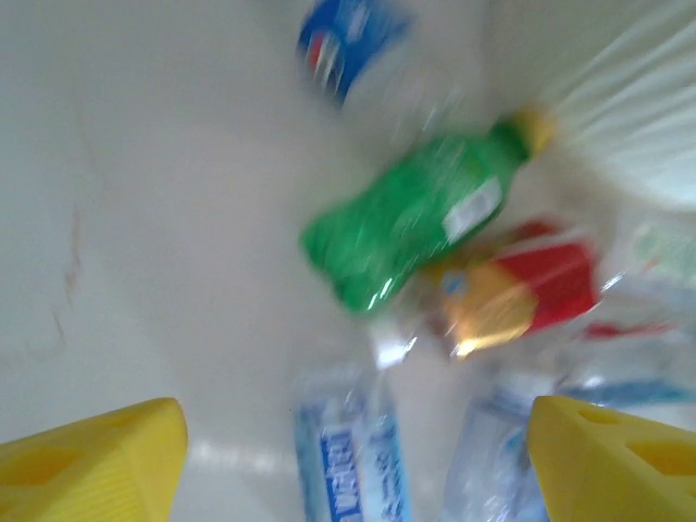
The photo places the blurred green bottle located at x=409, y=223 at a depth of 22.0 cm.
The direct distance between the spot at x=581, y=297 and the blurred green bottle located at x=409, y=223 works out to 10.6 cm.
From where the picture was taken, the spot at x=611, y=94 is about 20.2 cm away.
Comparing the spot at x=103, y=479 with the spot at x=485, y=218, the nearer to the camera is the spot at x=103, y=479.
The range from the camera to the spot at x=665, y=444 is 7.0 cm.
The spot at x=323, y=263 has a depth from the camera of 22.4 cm.
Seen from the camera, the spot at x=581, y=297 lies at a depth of 23.4 cm.
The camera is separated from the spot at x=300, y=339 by 26.7 cm.
